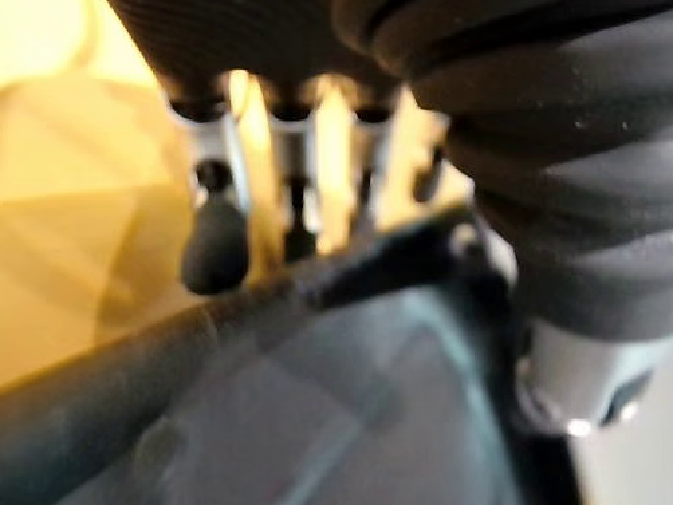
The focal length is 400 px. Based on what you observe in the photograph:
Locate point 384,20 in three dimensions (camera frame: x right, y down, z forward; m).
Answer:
(0.006, -0.030, 0.057)

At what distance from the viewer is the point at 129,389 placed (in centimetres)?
9.7

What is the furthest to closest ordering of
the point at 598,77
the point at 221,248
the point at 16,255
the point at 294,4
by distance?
the point at 16,255
the point at 221,248
the point at 294,4
the point at 598,77

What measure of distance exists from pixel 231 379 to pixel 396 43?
111 millimetres

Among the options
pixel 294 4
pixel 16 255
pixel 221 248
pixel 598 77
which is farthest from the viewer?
pixel 16 255

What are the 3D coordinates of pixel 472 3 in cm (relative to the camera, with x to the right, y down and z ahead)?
(1.4, -2.5, 4.5)

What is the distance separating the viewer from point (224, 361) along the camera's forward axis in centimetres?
12.5

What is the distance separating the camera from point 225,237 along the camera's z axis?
0.099 meters

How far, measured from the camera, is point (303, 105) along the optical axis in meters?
0.125

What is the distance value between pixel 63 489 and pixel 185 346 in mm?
45

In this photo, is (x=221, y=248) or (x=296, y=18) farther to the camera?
(x=221, y=248)

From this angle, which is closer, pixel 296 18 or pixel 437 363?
pixel 296 18

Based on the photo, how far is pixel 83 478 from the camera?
102 millimetres

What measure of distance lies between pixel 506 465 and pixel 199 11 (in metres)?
0.170

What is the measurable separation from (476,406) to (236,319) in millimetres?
103

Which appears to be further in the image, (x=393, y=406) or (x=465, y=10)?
(x=393, y=406)

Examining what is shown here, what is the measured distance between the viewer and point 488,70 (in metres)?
0.049

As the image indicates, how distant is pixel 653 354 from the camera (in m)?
0.074

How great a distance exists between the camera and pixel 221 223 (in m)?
0.102

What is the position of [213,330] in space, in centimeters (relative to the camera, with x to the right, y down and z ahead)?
(-3.3, 2.1, 10.7)

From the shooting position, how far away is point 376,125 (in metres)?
0.145

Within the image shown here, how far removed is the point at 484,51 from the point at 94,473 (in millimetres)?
130
